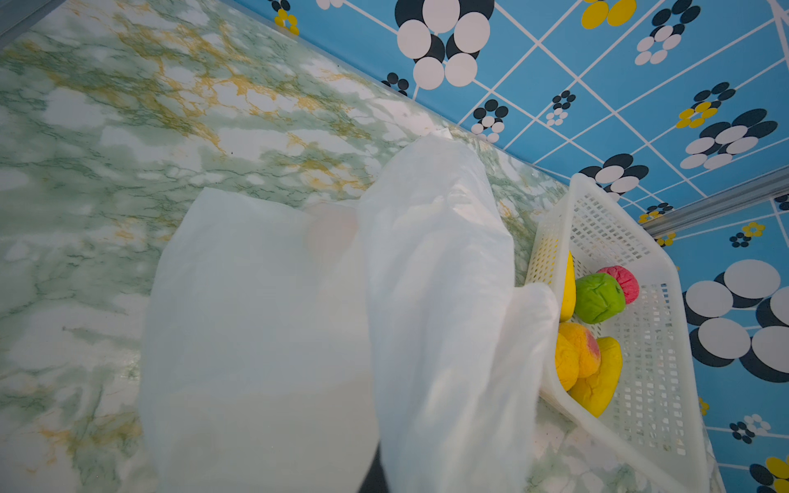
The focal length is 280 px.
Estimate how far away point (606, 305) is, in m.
0.421
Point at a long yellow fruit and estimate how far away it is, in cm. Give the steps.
Pixel: (571, 305)
Opposite edges: (566, 321), (573, 265)
Size in pixels = √((573 − 566)² + (321 − 265)²) = 56 px
Real size ≈ 8.3 cm
Distance = focal length × real size ÷ size in pixels = 280 × 8.3 ÷ 56 = 41.5 cm
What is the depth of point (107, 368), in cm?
21.3
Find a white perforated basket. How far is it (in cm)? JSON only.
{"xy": [647, 425], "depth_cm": 36.5}
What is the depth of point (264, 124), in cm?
34.7
